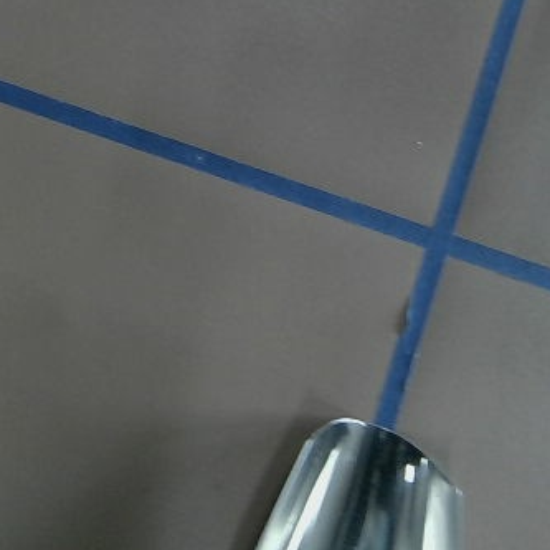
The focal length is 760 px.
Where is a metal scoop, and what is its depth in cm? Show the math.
Location: (364, 527)
Edges: (273, 511), (461, 511)
Span in pixels = 461 - 273 = 188 px
True span ≈ 8.5 cm
Depth = focal length * true span / span in pixels = 760 * 8.5 / 188 = 34.4 cm
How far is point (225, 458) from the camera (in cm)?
34.4
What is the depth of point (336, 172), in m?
0.358
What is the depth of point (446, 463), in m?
0.346
